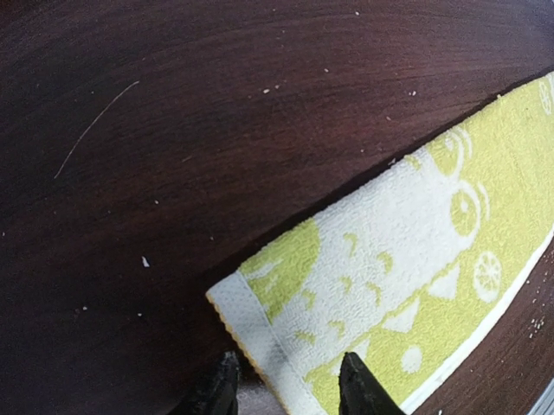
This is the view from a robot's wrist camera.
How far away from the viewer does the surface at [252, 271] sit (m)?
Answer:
~0.112 meters
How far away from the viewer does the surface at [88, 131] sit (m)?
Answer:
~0.100 meters
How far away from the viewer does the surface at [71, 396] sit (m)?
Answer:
~0.089 meters
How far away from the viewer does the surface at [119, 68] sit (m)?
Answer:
~0.104 meters
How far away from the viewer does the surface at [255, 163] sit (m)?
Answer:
~0.118 meters
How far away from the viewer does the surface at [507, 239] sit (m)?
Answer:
~0.154 meters
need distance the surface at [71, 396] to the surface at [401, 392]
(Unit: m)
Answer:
~0.161 meters
